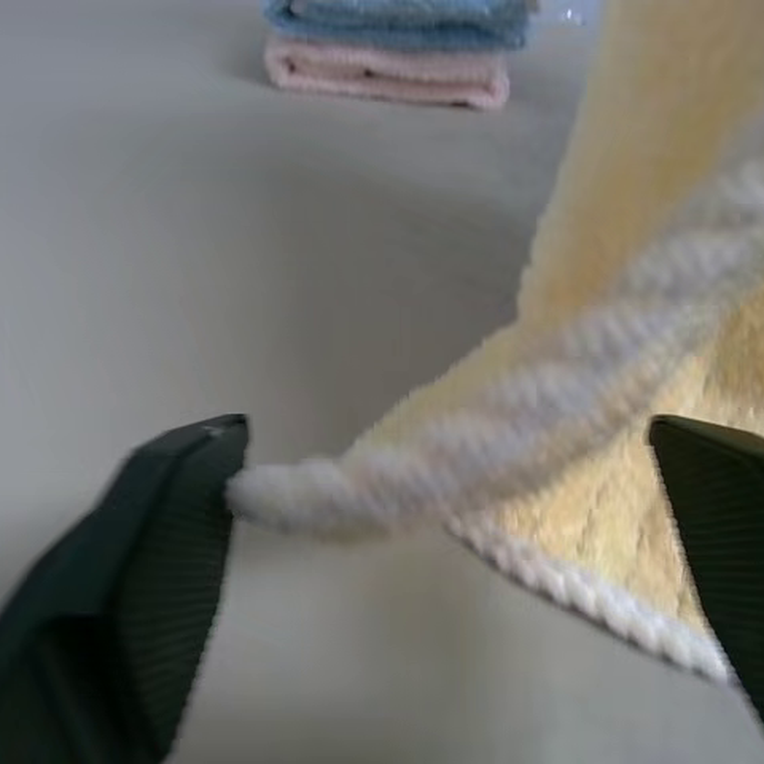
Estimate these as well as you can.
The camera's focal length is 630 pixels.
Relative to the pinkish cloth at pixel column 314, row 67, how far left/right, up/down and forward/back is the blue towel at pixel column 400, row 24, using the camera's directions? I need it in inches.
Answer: right by 1.9, up by 0.6, back by 0.7
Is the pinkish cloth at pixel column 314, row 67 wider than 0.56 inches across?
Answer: Yes
